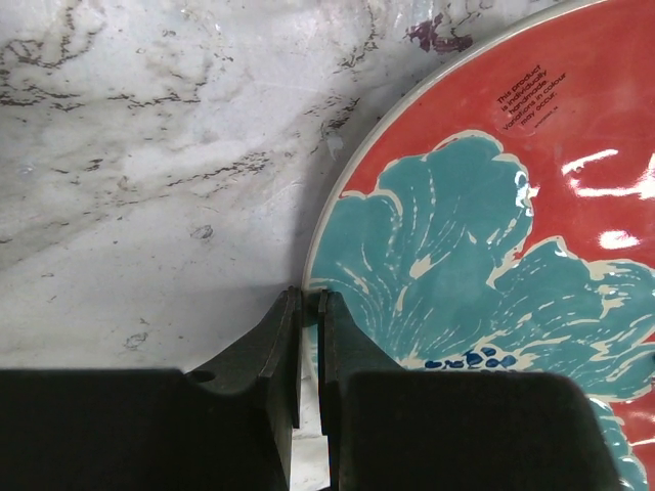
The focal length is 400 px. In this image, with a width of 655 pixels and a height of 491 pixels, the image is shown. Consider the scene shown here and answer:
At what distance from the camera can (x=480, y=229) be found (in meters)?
0.155

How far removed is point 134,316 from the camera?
0.435 ft

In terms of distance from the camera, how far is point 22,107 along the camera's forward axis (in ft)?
0.327

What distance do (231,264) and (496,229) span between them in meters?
0.101

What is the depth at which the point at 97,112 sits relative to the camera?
0.348 ft

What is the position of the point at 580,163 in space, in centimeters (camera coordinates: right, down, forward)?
(9.5, -3.3, 15.1)

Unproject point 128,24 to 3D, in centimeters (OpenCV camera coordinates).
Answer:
(-5.2, -5.8, 10.1)

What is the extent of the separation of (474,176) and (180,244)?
10.5 cm

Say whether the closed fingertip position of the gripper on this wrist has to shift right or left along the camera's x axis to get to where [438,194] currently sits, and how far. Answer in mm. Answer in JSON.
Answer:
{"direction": "right", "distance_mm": 46}

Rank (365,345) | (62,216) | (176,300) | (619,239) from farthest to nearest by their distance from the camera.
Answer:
(619,239) > (176,300) > (62,216) > (365,345)

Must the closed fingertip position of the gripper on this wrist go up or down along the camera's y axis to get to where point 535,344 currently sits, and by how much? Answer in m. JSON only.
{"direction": "down", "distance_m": 0.023}

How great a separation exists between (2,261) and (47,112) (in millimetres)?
44

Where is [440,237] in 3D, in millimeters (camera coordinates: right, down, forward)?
(42, -5, 154)

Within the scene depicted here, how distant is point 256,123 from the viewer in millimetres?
123

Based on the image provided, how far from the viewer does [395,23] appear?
126 mm

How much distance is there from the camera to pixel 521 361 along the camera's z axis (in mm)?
183

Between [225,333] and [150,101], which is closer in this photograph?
[150,101]

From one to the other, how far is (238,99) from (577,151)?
12.3 centimetres

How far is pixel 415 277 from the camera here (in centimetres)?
15.9

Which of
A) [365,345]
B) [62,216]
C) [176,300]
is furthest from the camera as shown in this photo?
[176,300]

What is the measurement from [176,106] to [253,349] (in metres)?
0.072

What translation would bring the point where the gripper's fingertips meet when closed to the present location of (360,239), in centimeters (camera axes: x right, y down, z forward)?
(1.8, -2.3, -0.4)

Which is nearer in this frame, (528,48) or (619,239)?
(528,48)

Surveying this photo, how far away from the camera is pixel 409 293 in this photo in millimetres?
161

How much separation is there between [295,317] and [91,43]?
0.089 meters

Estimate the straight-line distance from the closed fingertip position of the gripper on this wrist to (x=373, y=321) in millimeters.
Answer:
29

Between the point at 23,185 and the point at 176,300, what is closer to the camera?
the point at 23,185
